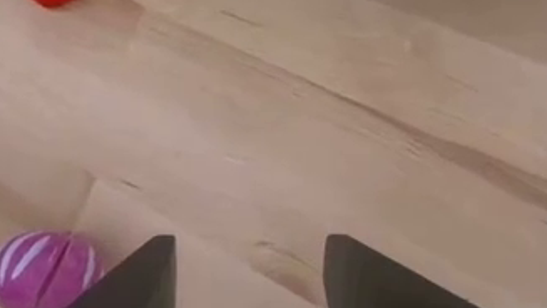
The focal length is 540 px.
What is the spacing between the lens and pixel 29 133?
0.29 m

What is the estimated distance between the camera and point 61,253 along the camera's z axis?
245 millimetres

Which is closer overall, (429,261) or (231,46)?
(429,261)

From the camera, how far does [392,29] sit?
256 mm

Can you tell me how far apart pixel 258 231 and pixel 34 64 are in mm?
159

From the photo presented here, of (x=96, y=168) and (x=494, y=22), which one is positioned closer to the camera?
(x=494, y=22)

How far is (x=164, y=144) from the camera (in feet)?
0.90

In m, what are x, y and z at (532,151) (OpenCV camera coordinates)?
(0.107, -0.001, 0.240)

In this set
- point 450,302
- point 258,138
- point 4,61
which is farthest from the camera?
point 4,61

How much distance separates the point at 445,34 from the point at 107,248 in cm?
19.3

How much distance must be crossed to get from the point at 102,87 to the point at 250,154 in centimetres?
9.0

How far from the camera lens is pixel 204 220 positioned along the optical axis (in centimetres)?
26.6

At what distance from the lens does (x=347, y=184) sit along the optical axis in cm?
25.4

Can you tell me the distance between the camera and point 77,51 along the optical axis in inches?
11.40

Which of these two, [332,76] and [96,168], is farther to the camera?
[96,168]

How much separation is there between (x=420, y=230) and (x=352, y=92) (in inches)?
2.69

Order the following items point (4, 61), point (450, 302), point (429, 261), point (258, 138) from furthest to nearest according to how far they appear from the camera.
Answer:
1. point (4, 61)
2. point (258, 138)
3. point (429, 261)
4. point (450, 302)

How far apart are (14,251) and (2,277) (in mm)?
12

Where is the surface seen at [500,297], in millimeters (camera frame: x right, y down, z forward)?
(94, 60, 238)

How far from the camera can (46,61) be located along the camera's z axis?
29.3 cm

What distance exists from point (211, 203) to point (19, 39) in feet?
0.49

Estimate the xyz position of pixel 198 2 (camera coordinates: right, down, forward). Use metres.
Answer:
(-0.039, -0.078, 0.278)

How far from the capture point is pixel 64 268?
0.794 feet
